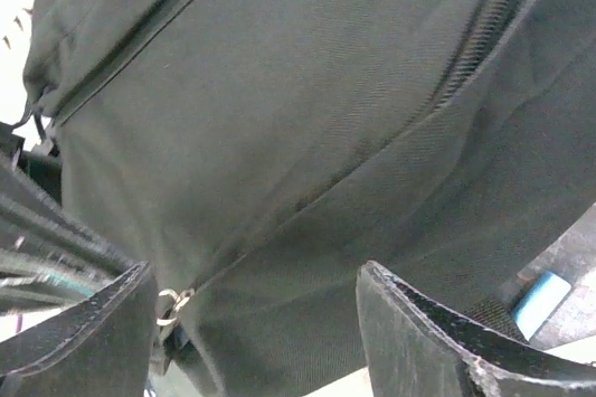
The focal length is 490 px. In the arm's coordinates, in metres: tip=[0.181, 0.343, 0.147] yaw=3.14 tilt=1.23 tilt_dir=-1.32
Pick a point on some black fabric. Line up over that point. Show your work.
Black fabric: at (309, 131)
Where the gripper would land: (320, 284)
Offset right in the picture ≈ 0.004 m
Offset up in the picture ≈ 0.057 m
Picture right, in the arm's axes = (cos(yaw), sin(yaw)) = (cos(3.14), sin(3.14)) = (-1.000, 0.002)
Picture up, in the arm's axes = (-sin(yaw), cos(yaw)) = (-0.002, -1.000)
Move = offset right · picture right + offset up · picture up = 0.004 · (-1.000, 0.002) + 0.057 · (-0.002, -1.000) = (-0.004, -0.057) m
Goal = tip + move = (0.181, 0.343) + (-0.004, -0.057) = (0.177, 0.286) m
Distance to move = √((-0.004)² + (-0.057)²) = 0.057 m
Lined up to begin with (within 0.02 m)? 0.057 ≥ 0.02, so no
